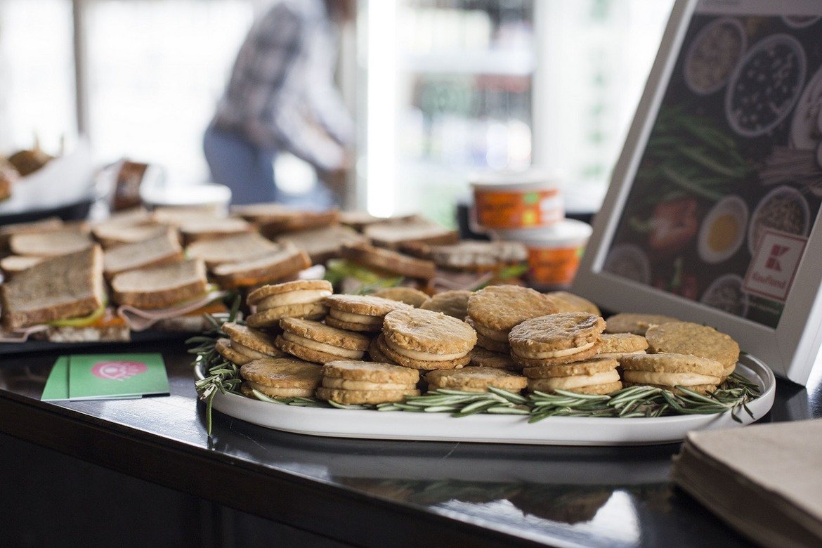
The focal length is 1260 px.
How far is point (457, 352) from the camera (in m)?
0.813
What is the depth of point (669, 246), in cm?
103.8
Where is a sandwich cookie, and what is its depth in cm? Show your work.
Location: (672, 372)
Endpoints: (622, 368), (721, 374)
Size in pixels = sqrt((721 - 622)^2 + (374 - 368)^2) = 99 px
Physical size ≈ 6.4 cm
Depth = focal length * physical size / size in pixels = 1260 * 6.4 / 99 = 81.5 cm
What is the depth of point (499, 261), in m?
1.167
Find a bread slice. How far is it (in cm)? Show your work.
Location: (262, 268)
Endpoints: (217, 279), (308, 258)
Size in pixels = sqrt((308 - 217)^2 + (279 - 258)^2) = 93 px
Physical size ≈ 8.2 cm
Depth = focal length * physical size / size in pixels = 1260 * 8.2 / 93 = 111.1 cm
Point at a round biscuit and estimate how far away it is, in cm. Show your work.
Location: (672, 364)
Endpoints: (619, 360), (724, 367)
Size in pixels = sqrt((724 - 619)^2 + (367 - 360)^2) = 105 px
Physical size ≈ 6.8 cm
Depth = focal length * physical size / size in pixels = 1260 * 6.8 / 105 = 81.6 cm
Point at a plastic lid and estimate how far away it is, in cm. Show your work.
Location: (551, 234)
Endpoints: (497, 235), (593, 232)
Size in pixels = sqrt((593 - 497)^2 + (235 - 232)^2) = 96 px
Physical size ≈ 9.2 cm
Depth = focal length * physical size / size in pixels = 1260 * 9.2 / 96 = 120.8 cm
